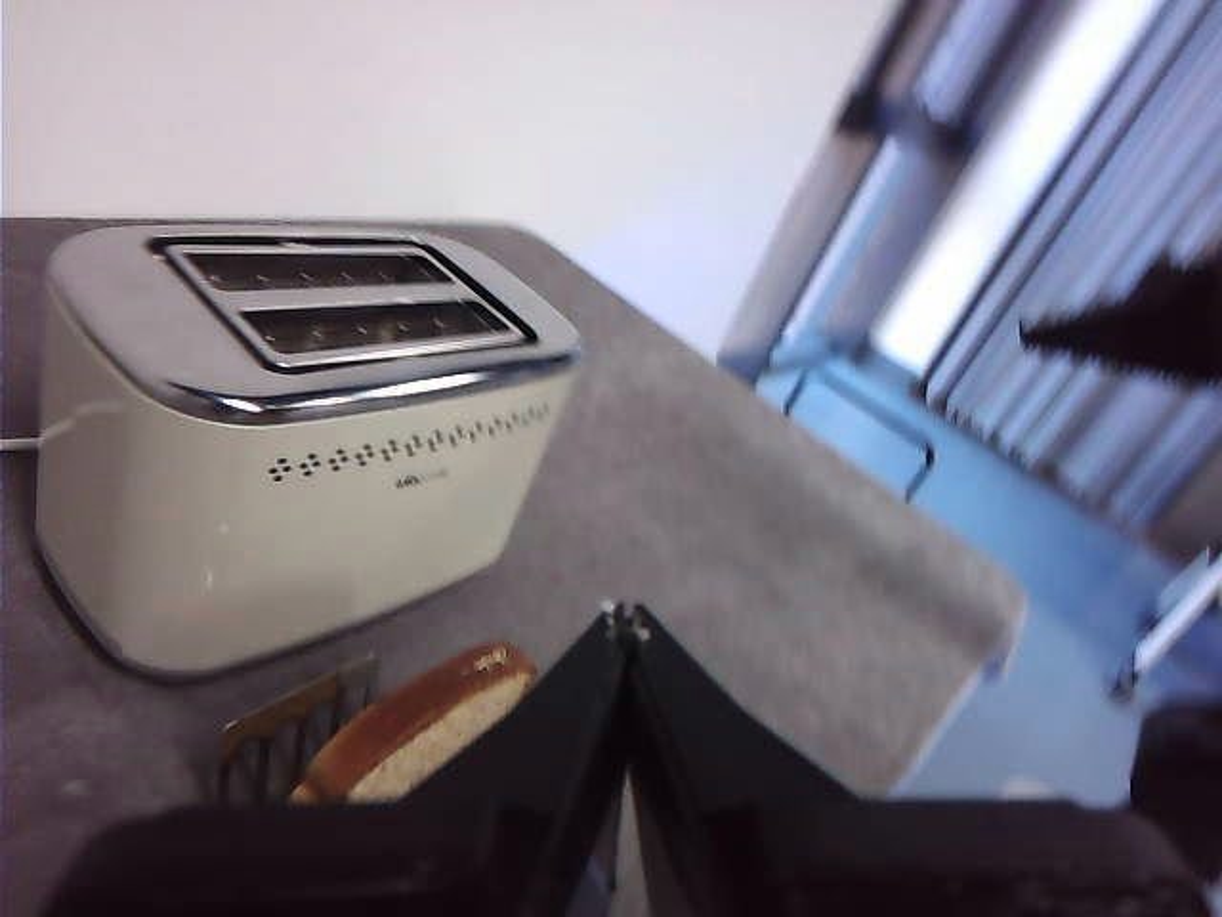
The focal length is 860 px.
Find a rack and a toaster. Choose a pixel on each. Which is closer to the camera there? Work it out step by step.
Rack: at (289, 717), depth ≈ 42.9 cm
Toaster: at (289, 459), depth ≈ 36.7 cm
Comparison: 36.7 < 42.9
Answer: toaster
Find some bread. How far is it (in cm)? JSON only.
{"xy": [424, 717], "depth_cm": 30.7}
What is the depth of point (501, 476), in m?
0.498
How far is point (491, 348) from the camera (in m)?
0.455
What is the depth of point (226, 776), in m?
0.399
